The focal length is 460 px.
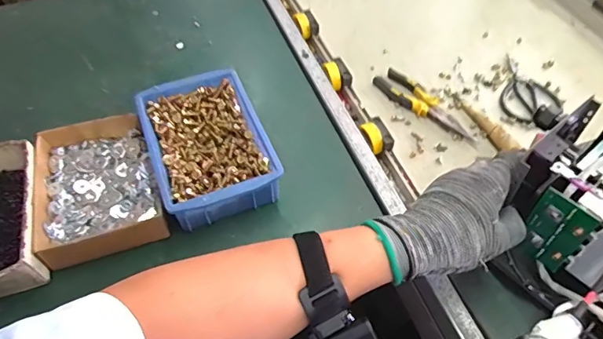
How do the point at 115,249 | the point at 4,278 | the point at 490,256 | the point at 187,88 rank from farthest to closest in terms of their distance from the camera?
1. the point at 187,88
2. the point at 115,249
3. the point at 4,278
4. the point at 490,256

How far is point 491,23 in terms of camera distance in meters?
0.905

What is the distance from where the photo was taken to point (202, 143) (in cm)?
58.2

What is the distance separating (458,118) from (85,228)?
0.557 meters

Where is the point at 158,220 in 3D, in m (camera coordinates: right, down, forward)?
(-0.157, 0.056, 0.506)

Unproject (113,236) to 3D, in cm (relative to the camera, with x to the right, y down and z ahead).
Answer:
(-20.1, 7.2, 49.4)

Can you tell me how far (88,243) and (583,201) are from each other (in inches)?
18.65

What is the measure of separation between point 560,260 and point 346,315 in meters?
0.214

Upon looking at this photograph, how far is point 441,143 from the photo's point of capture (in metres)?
0.706

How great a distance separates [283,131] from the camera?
2.198 ft

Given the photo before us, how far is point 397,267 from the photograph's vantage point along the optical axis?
379 mm

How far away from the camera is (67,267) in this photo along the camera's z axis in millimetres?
502

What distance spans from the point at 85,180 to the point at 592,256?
0.545 meters

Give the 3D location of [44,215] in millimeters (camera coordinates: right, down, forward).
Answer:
(-285, 51, 512)

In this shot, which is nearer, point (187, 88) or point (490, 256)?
point (490, 256)

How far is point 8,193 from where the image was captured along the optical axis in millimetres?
550

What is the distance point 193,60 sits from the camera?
0.744 meters

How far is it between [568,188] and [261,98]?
447mm

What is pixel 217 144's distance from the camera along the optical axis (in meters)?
0.578

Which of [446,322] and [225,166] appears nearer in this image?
[446,322]

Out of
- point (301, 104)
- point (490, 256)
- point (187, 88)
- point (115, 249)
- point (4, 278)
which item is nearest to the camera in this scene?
point (490, 256)

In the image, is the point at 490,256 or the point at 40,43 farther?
the point at 40,43

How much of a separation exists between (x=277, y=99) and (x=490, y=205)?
0.444 metres
